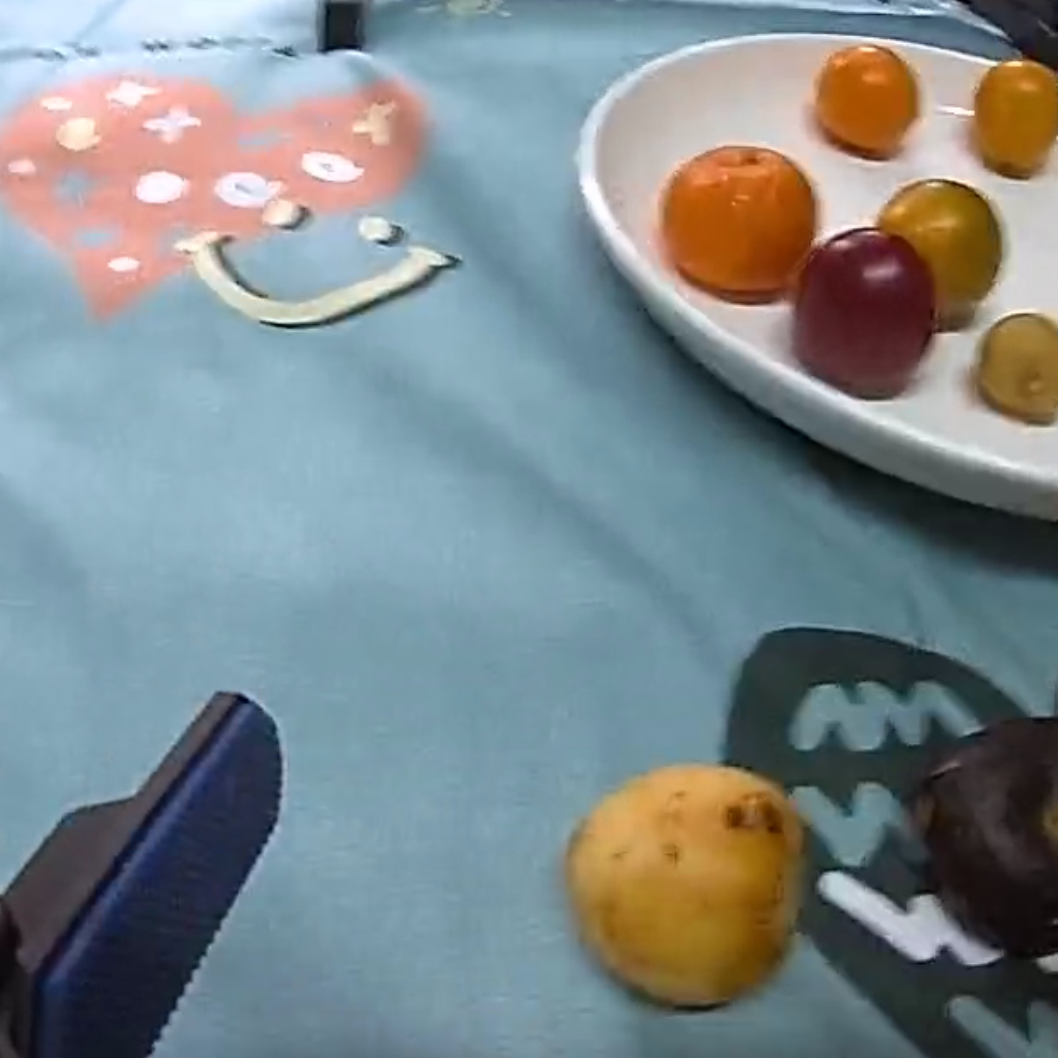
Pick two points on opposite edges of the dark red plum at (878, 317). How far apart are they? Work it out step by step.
True span ≈ 3.5 cm
Edge pixels: (798, 291), (933, 336)
Apparent span = √((933 − 798)² + (336 − 291)²) = 142 px
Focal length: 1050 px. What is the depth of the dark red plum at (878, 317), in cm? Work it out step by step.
Depth = focal length × true span / apparent span = 1050 × 3.5 / 142 = 25.9 cm
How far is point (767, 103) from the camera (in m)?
0.368
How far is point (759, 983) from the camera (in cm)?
15.5
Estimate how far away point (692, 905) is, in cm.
13.9
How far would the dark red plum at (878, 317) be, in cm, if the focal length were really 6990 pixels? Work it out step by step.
Depth = focal length × true span / apparent span = 6990 × 3.5 / 142 = 172.3 cm
